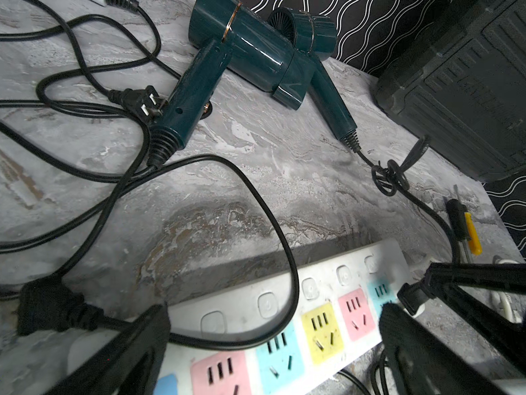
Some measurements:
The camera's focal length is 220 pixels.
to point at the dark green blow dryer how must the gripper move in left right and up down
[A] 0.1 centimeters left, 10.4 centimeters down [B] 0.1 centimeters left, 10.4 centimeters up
B
